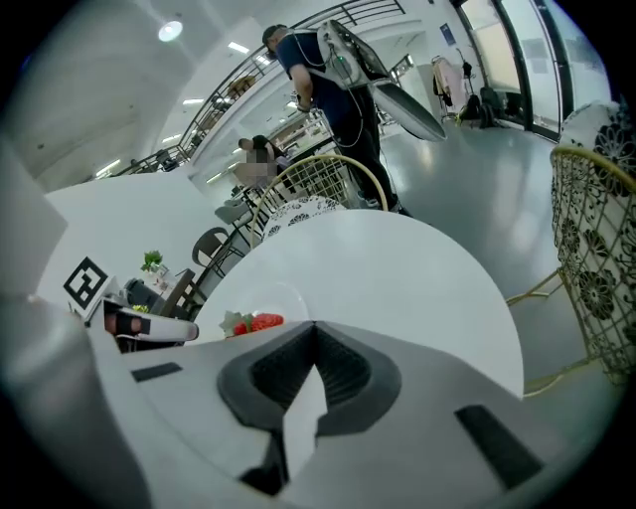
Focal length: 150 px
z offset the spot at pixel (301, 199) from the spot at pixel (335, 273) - 42 cm
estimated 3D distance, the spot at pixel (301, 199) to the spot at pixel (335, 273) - 49 cm
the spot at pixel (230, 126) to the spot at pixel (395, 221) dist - 530 cm
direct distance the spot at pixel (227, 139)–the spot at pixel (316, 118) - 270 cm
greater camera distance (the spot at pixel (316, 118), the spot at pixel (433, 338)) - the spot at pixel (316, 118)
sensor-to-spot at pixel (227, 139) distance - 349 cm
